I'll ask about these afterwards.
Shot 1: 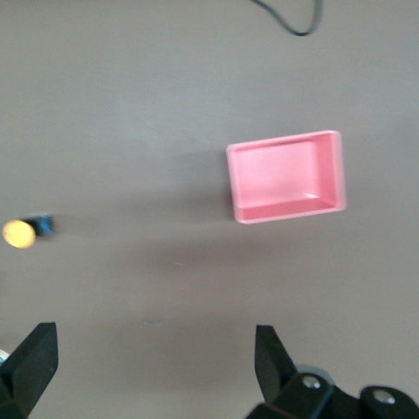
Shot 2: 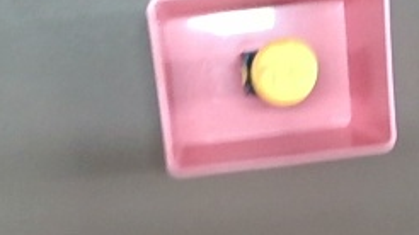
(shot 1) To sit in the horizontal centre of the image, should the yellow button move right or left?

right

